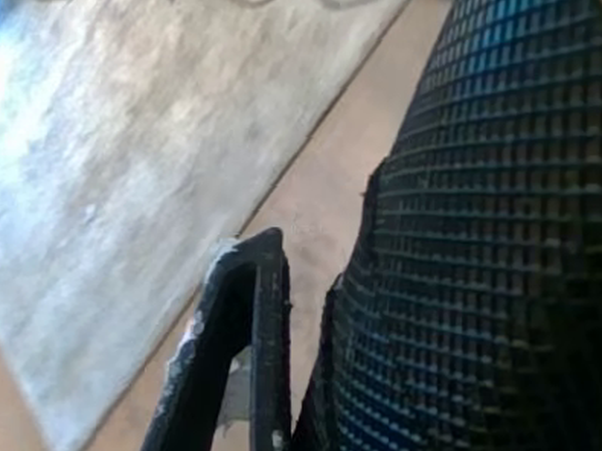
Query: Give me the range from the camera to the spot at (x=320, y=215). In feet, please. No need to be exact.
Result: It's roughly 6 ft from the lens.
Query: Which is at a greater distance from the camera, the spot at (x=130, y=41) or the spot at (x=366, y=122)?
Result: The spot at (x=130, y=41) is the more distant one.
Query: Checking: how far is the spot at (x=241, y=124) from my camera right now? In feet, please. No need to be exact.
Result: 6 ft or so.
Query: camera to the spot at (x=6, y=436) distance pls
In feet, please. No need to be exact.
Result: Close to 7 ft.
Query: How far apart are the spot at (x=6, y=436) and the spot at (x=320, y=215) in real space, point to point? In feet, please. No need to be exact.
Result: Roughly 3 ft in a straight line.
Query: how far the spot at (x=233, y=17) from the spot at (x=322, y=111)
In feet, please. No need to be exact.
Result: About 1 ft.
Query: please estimate depth for the spot at (x=233, y=17)
In feet, please. No need to be exact.
Result: The depth is 6 ft.
